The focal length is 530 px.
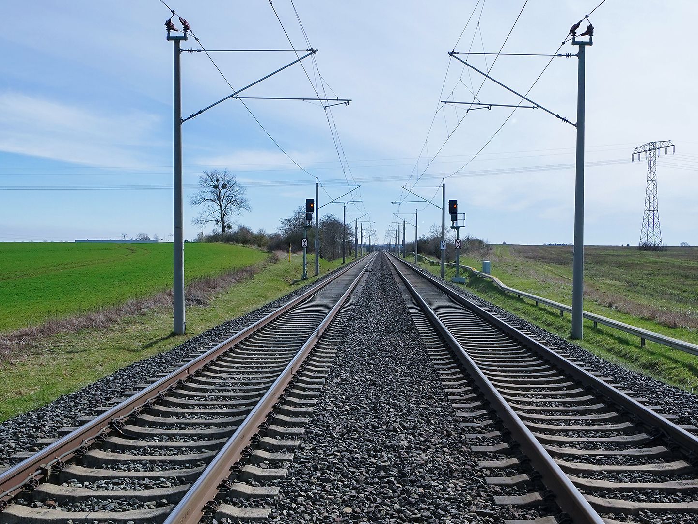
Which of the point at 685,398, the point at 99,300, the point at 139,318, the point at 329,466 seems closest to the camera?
the point at 329,466

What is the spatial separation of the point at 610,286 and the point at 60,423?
118ft

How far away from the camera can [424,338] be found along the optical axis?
12.2 metres

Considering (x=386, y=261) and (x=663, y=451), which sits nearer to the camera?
(x=663, y=451)

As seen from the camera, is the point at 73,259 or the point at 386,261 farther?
the point at 386,261

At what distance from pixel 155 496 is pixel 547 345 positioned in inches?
358

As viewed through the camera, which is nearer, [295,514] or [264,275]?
[295,514]

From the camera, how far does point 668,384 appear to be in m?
8.73

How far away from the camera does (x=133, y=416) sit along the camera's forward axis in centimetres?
620

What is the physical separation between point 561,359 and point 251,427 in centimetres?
574

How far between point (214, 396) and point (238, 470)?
282 centimetres

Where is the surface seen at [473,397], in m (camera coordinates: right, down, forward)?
(1.71, 1.86, 7.21)

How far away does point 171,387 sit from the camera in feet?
24.2

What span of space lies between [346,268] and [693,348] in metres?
44.5

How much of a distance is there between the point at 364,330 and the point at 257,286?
15915 mm

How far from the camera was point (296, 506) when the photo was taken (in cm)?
422

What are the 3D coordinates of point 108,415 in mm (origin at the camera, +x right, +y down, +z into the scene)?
(-2619, 1669, 5901)

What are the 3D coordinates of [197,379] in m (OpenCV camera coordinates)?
(-2.29, 1.79, 8.16)

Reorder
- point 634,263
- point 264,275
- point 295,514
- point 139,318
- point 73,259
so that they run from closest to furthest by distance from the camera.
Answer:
point 295,514, point 139,318, point 264,275, point 73,259, point 634,263

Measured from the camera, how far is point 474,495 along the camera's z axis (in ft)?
14.3

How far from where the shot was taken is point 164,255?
5989 cm

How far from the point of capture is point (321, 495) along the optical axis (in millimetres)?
4381

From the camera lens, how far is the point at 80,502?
430 centimetres
